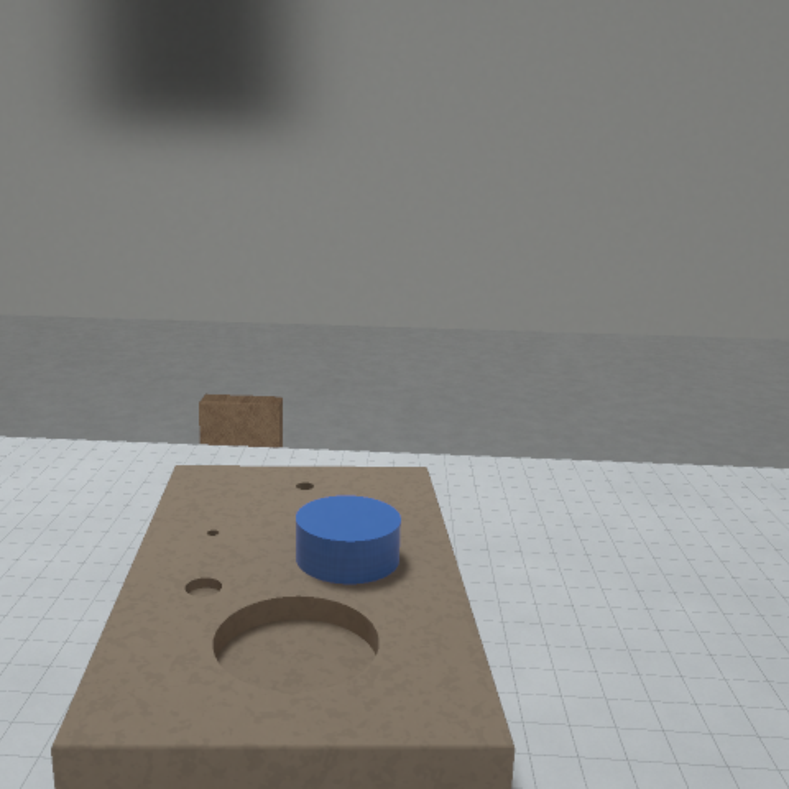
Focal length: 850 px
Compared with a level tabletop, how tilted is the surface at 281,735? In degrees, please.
0°
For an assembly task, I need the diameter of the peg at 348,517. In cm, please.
3.7 cm
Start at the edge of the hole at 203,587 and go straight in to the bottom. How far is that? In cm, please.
0.4 cm
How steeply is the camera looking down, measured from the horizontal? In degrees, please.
17°
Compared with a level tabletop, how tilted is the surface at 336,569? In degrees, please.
90°
